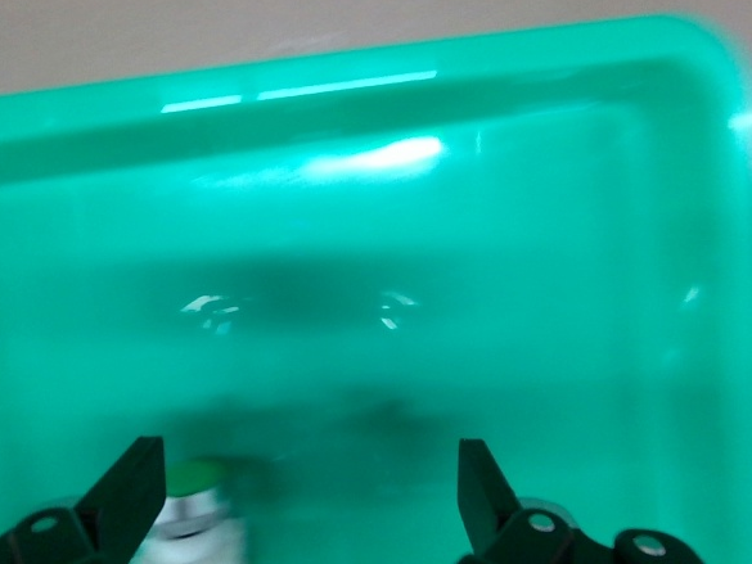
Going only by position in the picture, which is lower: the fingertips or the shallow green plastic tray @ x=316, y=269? In the picture, the fingertips appear lower than the shallow green plastic tray @ x=316, y=269.
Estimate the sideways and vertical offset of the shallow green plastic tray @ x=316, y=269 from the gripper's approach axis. Move 0.1 cm to the left and 5.6 cm up.
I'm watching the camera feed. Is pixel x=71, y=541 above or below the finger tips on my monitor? Pixel x=71, y=541 appears below the finger tips in the photo.
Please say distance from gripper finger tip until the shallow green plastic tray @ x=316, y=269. The gap is 6.8 cm.
